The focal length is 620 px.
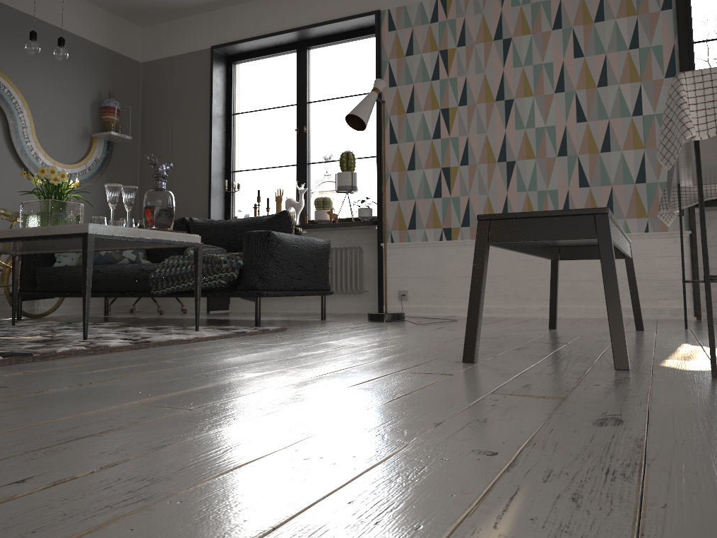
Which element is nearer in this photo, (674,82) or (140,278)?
(674,82)

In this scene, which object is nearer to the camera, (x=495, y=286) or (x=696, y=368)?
(x=696, y=368)

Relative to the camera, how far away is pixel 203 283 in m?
3.85

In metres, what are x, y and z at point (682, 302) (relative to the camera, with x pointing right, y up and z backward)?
(2.19, -0.23, -4.26)

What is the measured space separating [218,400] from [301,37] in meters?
5.10

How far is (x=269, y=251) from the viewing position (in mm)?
3808

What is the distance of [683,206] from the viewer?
3237 millimetres

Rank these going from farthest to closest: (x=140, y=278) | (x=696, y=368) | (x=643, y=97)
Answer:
(x=643, y=97), (x=140, y=278), (x=696, y=368)

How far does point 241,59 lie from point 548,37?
3.04 meters

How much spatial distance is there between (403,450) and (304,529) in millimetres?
314

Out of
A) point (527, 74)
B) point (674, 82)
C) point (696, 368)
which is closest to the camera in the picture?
point (674, 82)

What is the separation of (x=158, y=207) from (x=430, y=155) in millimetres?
2592

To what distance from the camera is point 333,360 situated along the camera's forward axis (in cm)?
201

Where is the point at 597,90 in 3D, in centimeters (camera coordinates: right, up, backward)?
(176, 131, -452)

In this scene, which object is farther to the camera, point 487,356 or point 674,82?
point 487,356

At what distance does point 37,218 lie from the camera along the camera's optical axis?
3140mm

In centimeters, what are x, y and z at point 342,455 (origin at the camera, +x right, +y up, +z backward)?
(-2, -26, -88)

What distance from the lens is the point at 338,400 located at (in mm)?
1301

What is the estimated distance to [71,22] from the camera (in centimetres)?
571

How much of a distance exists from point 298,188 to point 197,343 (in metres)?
3.22

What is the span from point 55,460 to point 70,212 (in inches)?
104

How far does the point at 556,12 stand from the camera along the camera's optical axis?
4.65m

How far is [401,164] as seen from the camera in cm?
518
